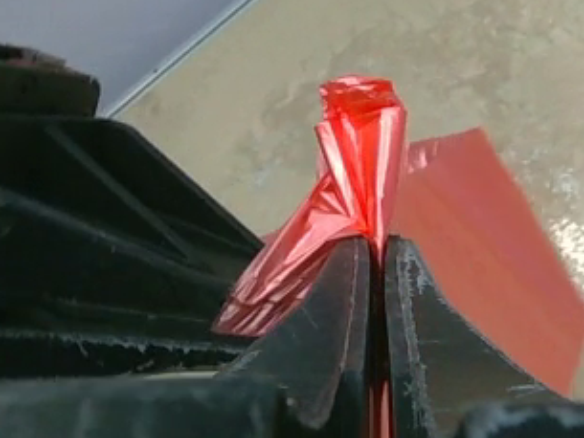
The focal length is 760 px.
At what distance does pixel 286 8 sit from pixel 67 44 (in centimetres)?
19.8

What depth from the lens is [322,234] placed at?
5.88 inches

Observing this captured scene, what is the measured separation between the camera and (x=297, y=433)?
0.140 ft

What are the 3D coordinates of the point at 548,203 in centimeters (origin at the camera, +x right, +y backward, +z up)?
(15.1, -43.2, 0.9)

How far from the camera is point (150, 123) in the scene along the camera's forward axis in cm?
64.1

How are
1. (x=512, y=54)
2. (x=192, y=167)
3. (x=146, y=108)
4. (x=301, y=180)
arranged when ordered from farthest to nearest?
(x=146, y=108) > (x=192, y=167) > (x=301, y=180) > (x=512, y=54)

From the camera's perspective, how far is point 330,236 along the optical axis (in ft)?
0.487

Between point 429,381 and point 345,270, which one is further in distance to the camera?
point 345,270

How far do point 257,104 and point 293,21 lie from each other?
7.6cm

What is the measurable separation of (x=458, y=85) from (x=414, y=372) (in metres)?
0.438

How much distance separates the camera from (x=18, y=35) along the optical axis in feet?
2.118

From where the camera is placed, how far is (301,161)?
0.541 metres

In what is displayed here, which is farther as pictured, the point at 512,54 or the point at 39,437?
the point at 512,54

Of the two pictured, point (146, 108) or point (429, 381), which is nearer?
point (429, 381)

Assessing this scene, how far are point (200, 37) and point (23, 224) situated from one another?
565 mm

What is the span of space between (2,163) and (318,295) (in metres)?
0.076

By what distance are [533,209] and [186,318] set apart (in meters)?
0.335

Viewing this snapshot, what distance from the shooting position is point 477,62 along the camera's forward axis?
1.621 ft

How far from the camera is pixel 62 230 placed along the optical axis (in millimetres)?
131

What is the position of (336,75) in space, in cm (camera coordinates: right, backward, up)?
(3.3, -55.6, 10.7)

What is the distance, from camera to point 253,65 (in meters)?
0.604

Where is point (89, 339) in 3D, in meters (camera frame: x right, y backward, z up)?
(-0.035, -0.137, -0.021)

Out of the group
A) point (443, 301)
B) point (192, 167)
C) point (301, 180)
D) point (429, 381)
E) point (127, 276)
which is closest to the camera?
point (429, 381)
